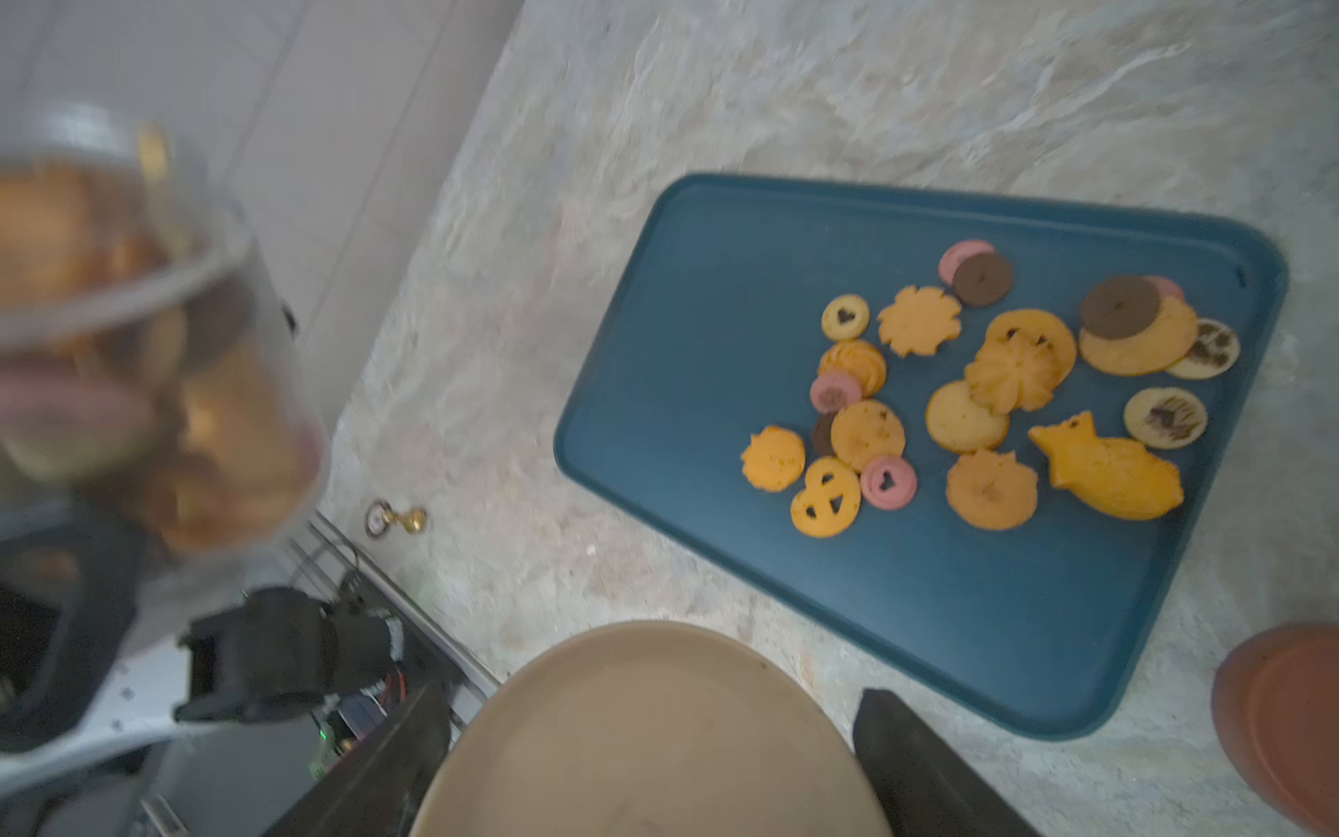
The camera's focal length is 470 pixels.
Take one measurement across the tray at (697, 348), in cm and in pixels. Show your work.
Physical size ≈ 27.7 cm
Edges: (815, 621), (994, 195)
Size in the image = √((994 − 815)² + (621 − 195)²) = 462 px
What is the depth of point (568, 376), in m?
0.440
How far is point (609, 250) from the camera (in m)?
0.452
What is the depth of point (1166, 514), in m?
0.235
